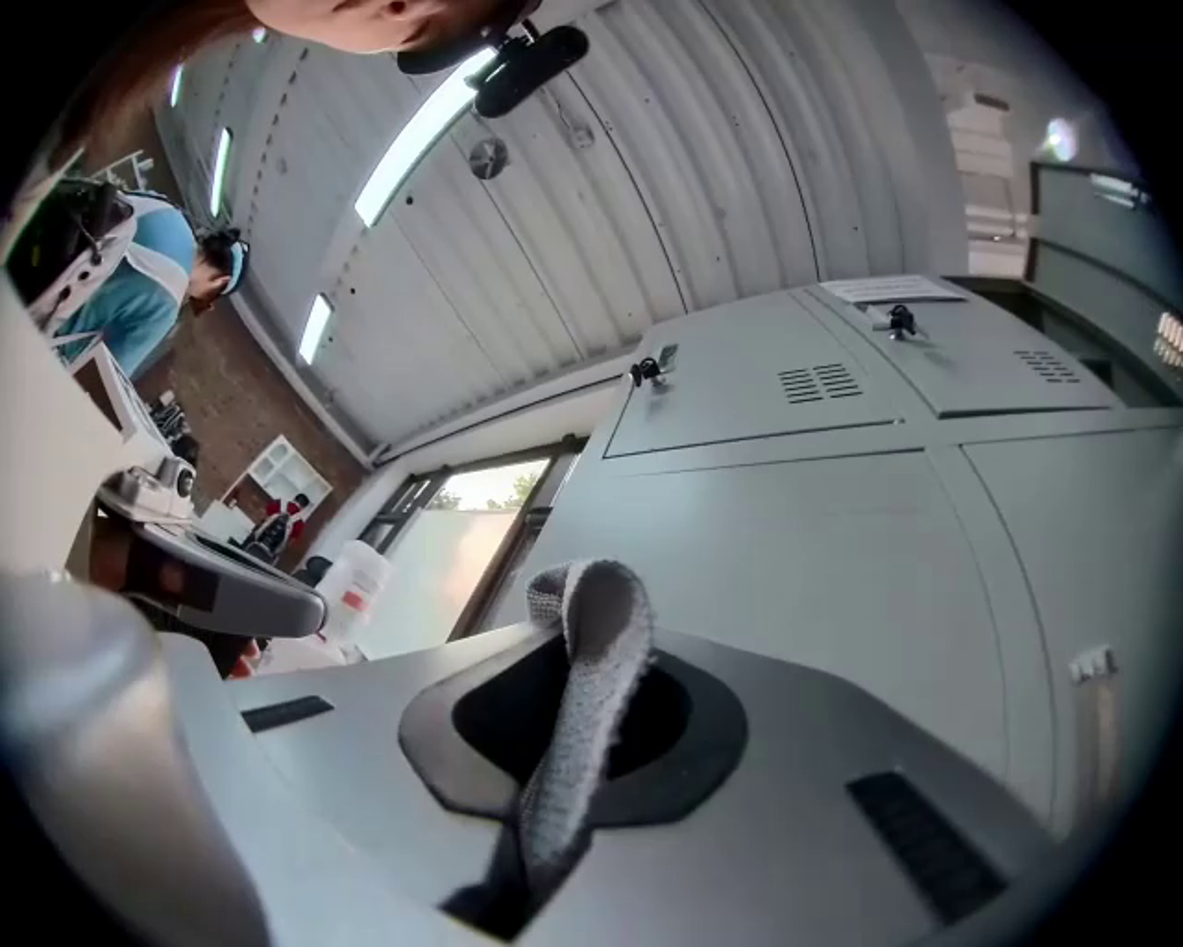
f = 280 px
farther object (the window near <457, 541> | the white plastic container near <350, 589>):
the window
